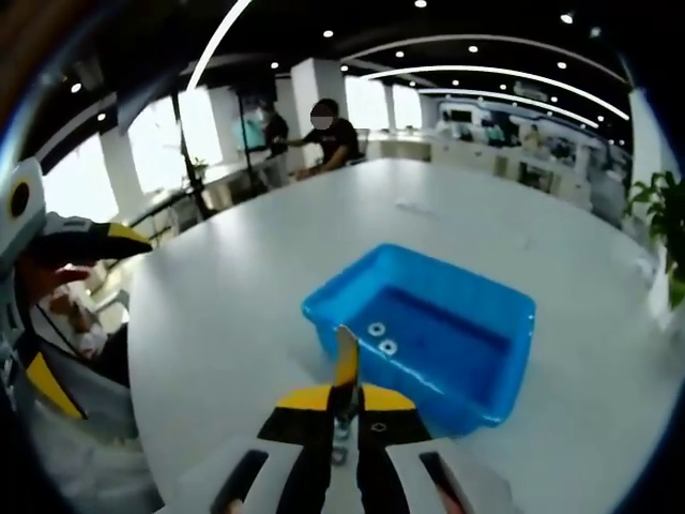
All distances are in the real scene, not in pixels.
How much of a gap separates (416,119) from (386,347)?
5416mm

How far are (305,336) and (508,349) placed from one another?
20.3 cm

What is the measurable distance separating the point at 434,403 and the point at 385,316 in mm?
110

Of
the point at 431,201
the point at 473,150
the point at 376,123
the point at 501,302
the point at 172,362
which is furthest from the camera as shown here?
the point at 376,123

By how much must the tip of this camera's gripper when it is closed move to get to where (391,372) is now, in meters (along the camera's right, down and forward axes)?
(0.028, 0.006, 0.022)

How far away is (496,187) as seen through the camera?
599 mm

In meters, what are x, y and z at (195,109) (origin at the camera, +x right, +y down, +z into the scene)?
(-2.263, -2.485, 2.181)

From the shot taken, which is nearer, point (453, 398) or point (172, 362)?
point (453, 398)

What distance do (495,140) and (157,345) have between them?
15.699ft

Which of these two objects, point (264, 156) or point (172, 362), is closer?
point (172, 362)

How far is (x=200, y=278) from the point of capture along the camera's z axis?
0.333 meters

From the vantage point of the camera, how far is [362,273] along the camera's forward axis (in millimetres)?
226

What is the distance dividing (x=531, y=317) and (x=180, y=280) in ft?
1.642

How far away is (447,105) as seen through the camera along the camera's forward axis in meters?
3.511

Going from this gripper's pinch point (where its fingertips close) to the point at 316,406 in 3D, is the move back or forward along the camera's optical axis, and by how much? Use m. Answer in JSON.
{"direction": "back", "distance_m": 0.047}

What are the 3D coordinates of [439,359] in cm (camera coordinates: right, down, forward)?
(8.5, 7.6, 18.4)

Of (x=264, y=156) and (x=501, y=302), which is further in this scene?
(x=264, y=156)

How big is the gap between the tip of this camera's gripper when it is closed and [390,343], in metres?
0.087

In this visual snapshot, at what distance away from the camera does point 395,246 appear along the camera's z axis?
238 mm

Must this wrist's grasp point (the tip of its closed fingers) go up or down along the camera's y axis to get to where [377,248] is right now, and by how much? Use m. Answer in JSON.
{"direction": "up", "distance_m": 0.089}

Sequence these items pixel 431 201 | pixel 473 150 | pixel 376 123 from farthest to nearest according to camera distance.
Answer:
pixel 376 123 > pixel 473 150 > pixel 431 201

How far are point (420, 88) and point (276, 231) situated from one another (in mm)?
5431

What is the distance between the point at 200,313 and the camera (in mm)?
266

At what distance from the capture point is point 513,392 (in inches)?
3.89

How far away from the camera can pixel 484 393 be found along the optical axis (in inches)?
5.79

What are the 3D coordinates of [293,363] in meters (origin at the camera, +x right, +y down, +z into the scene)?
(-0.049, 0.083, 0.199)

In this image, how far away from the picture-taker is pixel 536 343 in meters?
0.171
